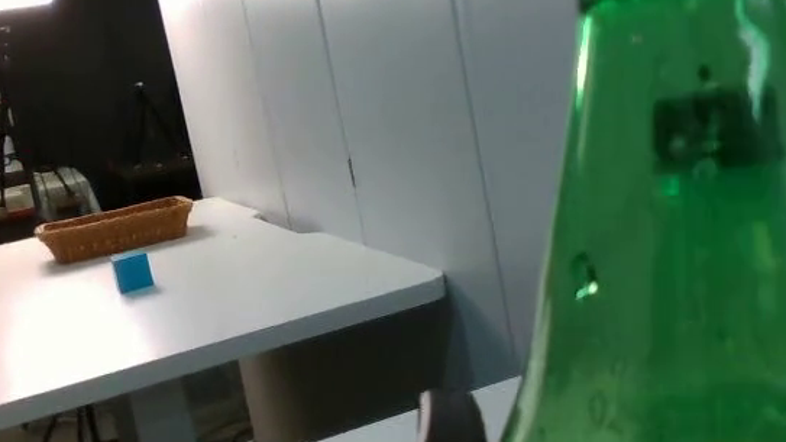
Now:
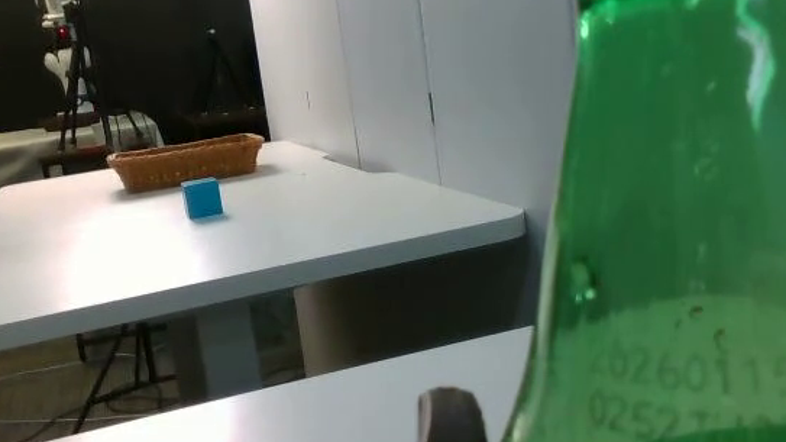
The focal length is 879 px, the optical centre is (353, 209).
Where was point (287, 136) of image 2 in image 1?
[217, 193]
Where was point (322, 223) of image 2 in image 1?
[252, 292]
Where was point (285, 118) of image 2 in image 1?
[215, 174]
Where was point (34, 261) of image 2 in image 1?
out of view
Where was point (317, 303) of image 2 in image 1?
[258, 356]
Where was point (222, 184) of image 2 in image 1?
[153, 253]
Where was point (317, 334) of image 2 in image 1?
[260, 386]
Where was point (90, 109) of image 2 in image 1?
[19, 168]
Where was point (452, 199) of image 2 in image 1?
[377, 258]
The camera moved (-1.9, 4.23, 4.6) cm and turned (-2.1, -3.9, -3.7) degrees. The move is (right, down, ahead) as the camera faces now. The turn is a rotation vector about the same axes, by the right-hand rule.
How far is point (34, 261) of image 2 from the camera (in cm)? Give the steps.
Match in image 1: out of view, so can't triangulate
Depth ≈ 112.7 cm
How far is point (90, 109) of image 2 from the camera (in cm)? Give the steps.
Match in image 1: (19, 168)
Lens distortion: small
Corrected for the turn = (19, 168) rotated by (2.1, 3.9, 3.7) degrees = (89, 118)
Parallax in y = 118 − 109 = 9 px, too small to triangulate
Depth ≈ 433.3 cm
